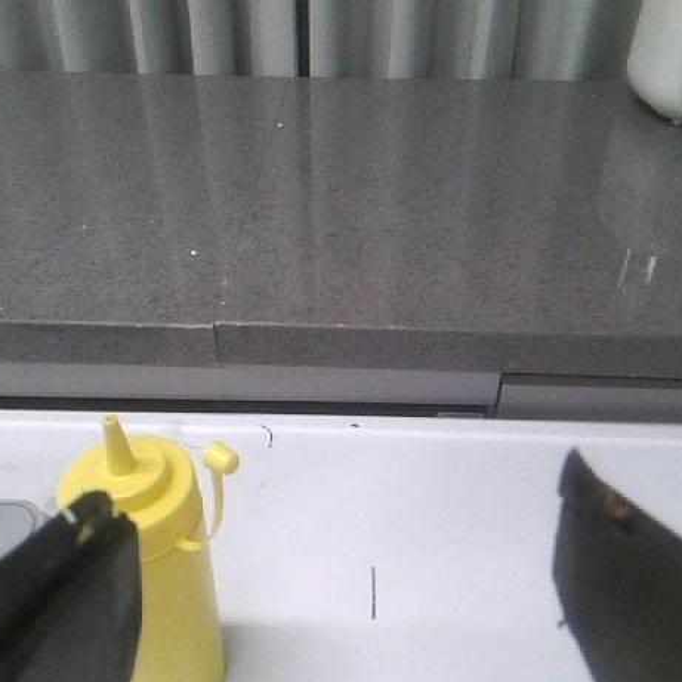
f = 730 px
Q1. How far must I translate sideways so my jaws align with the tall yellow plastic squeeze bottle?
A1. 83 mm to the left, approximately.

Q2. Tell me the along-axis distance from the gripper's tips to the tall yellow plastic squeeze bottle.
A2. Approximately 179 mm.

